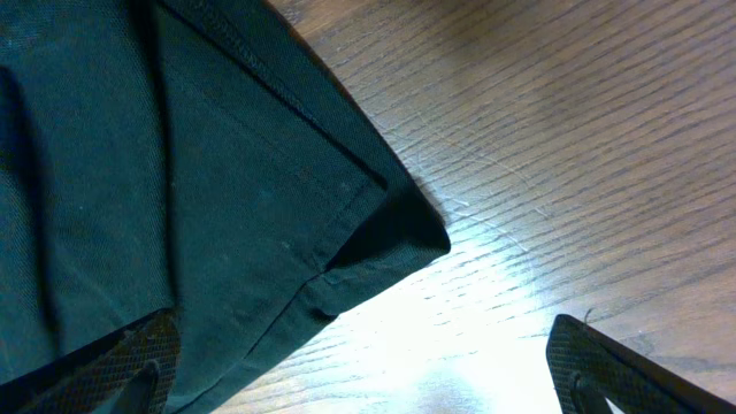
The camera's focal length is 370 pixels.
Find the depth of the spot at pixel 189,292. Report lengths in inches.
7.2 inches
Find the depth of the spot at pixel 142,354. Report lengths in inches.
3.2 inches
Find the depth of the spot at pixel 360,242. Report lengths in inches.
6.1 inches
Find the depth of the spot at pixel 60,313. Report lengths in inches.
7.7 inches
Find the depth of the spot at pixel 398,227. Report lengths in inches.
5.9 inches
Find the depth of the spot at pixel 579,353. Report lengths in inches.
3.2 inches
